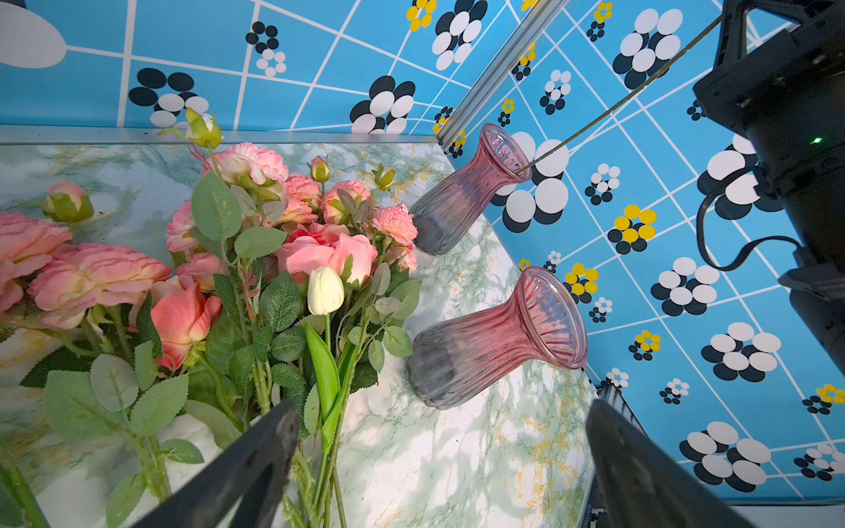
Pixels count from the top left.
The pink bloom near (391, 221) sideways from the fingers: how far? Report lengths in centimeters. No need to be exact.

From here, 6 cm to the left.

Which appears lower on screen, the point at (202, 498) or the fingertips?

The point at (202, 498) is lower in the image.

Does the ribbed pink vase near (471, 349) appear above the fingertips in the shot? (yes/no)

Yes.

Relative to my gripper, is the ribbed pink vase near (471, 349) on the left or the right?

Confirmed: right.

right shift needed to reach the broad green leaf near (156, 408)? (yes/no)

no

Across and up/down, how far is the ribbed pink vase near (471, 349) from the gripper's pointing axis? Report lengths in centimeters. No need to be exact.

The gripper should go 4 cm to the right and 15 cm down.

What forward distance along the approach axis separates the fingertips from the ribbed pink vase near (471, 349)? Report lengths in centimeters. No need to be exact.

Roughly 18 cm ahead of the tips.

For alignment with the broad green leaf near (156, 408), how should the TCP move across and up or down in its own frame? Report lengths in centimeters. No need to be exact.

The sideways and vertical offset from the gripper's axis to the broad green leaf near (156, 408) is 21 cm to the left and 12 cm down.

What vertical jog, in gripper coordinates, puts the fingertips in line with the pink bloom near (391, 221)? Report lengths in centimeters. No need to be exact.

In the end effector's frame, the vertical correction needed to align with the pink bloom near (391, 221) is 6 cm down.

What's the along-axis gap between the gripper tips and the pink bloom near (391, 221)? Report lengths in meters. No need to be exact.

Still 0.30 m.

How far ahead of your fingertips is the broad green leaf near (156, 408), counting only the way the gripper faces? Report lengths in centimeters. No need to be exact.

9 cm in the pointing direction.

